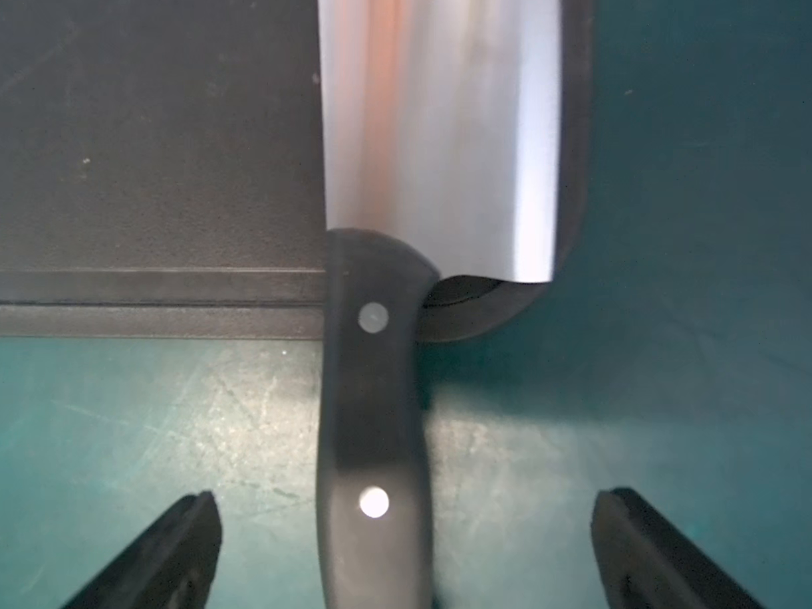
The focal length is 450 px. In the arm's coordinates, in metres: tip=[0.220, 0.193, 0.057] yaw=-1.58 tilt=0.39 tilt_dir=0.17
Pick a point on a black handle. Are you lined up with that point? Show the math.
Black handle: at (372, 451)
Spot straight below the gripper: (418, 488)
Offset right in the image ≈ -0.012 m
Offset up in the image ≈ 0.009 m
Image right, in the arm's axes = (cos(yaw), sin(yaw)) = (cos(-1.58), sin(-1.58)) = (-0.009, -1.000)
Image up, in the arm's axes = (-sin(yaw), cos(yaw)) = (1.000, -0.009)
Move = offset right × image right + offset up × image up = -0.012 × (-0.009, -1.000) + 0.009 × (1.000, -0.009) = (0.009, 0.012) m
Target = tip + move = (0.220, 0.193) + (0.009, 0.012) = (0.229, 0.205) m
Length of the move = √(0.009² + 0.012²) = 0.015 m
Lined up (within 0.02 m)? 0.015 < 0.02, so yes
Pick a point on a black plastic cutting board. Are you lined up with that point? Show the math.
Black plastic cutting board: at (39, 94)
Spot straight below the gripper: (418, 488)
Offset right in the image ≈ -0.118 m
Offset up in the image ≈ 0.100 m
Image right, in the arm's axes = (cos(yaw), sin(yaw)) = (cos(-1.58), sin(-1.58)) = (-0.009, -1.000)
Image up, in the arm's axes = (-sin(yaw), cos(yaw)) = (1.000, -0.009)
Move = offset right × image right + offset up × image up = -0.118 × (-0.009, -1.000) + 0.100 × (1.000, -0.009) = (0.101, 0.117) m
Target = tip + move = (0.220, 0.193) + (0.101, 0.117) = (0.321, 0.310) m
Length of the move = √(0.101² + 0.117²) = 0.155 m
Lined up (within 0.02 m)? 0.155 ≥ 0.02, so no
